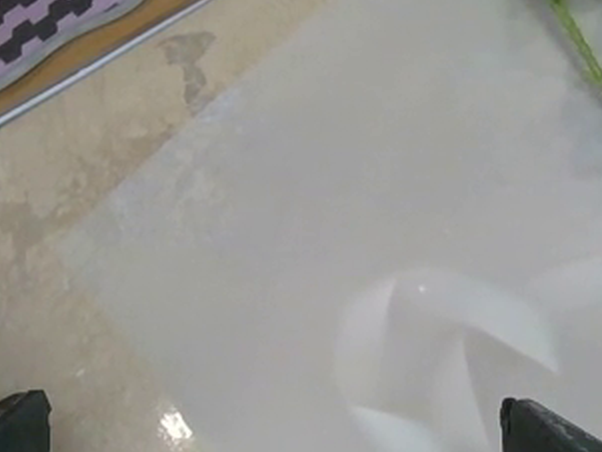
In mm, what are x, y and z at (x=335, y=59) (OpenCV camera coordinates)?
(20, -95, 453)

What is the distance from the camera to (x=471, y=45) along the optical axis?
1.457ft

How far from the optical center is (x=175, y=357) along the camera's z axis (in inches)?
17.06

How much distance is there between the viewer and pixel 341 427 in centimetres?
41.3

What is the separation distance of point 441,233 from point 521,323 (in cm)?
6.5

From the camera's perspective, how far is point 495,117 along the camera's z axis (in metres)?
0.435

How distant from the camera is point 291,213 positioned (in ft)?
1.443

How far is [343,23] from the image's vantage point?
456 millimetres

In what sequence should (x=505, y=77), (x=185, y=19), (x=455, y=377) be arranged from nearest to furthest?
(x=455, y=377) < (x=505, y=77) < (x=185, y=19)

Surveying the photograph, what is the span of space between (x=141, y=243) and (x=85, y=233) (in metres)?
0.034

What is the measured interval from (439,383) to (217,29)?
0.240m

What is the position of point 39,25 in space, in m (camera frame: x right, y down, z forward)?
(-0.147, -0.112, 0.447)

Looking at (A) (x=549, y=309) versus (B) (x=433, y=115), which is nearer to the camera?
(A) (x=549, y=309)

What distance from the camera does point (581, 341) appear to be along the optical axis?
0.406m

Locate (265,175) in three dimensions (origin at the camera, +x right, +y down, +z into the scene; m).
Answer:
(-0.020, -0.028, 0.446)

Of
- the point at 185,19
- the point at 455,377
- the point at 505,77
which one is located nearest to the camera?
the point at 455,377

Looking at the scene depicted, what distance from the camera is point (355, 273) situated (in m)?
0.429

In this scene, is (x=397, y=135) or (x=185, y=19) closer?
(x=397, y=135)

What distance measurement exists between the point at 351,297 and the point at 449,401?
3.01 inches

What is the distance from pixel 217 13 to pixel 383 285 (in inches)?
7.39

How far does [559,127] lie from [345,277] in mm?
143

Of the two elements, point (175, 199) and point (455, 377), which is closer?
point (455, 377)

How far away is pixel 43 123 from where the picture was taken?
1.538ft
